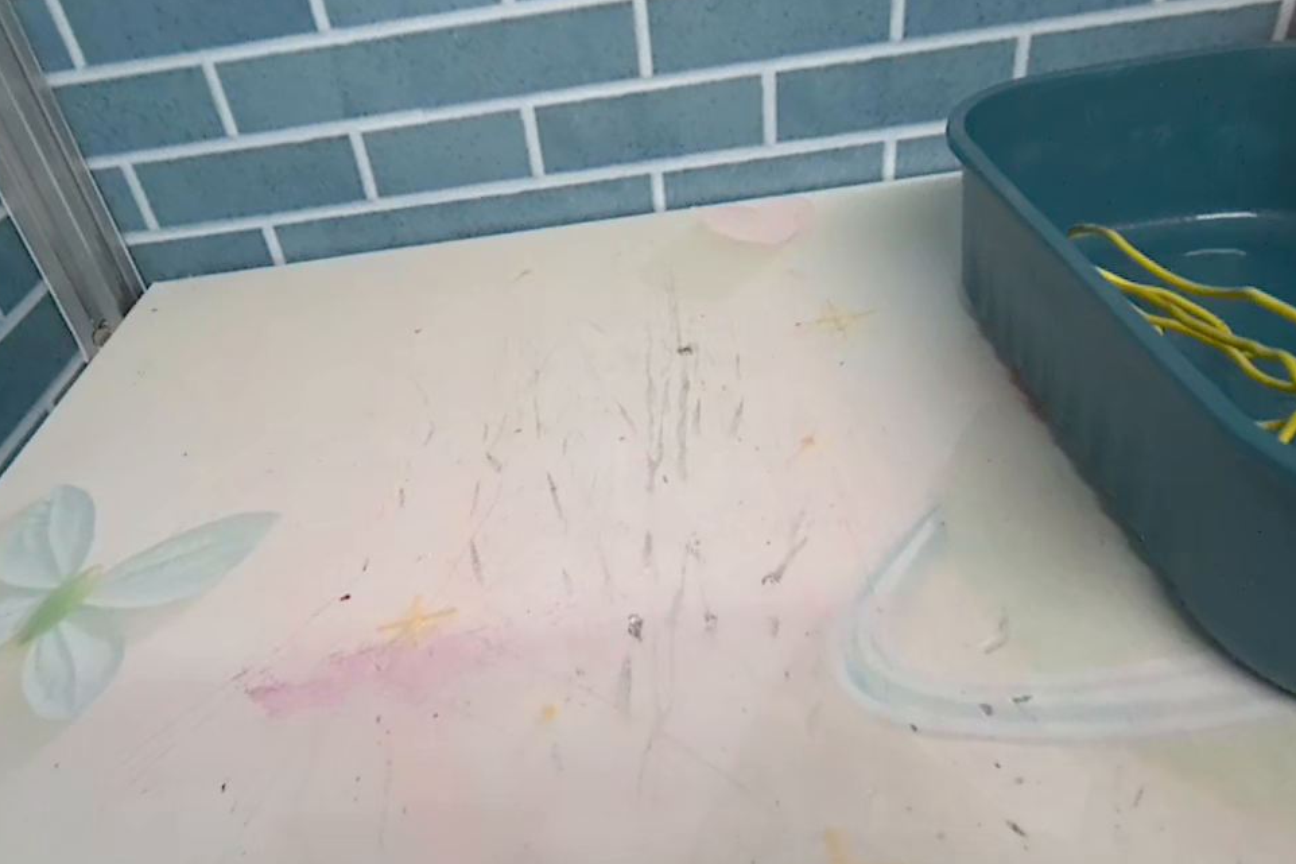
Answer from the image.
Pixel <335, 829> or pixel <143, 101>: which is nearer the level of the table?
It's pixel <335, 829>.
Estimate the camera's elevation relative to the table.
It's 19.0 centimetres up.
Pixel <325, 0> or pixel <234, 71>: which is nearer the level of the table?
It's pixel <234, 71>.
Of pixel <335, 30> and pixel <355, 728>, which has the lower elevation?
Pixel <355, 728> is lower.
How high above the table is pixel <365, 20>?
It's 9.4 centimetres up.
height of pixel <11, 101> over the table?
It's 9.1 centimetres up.
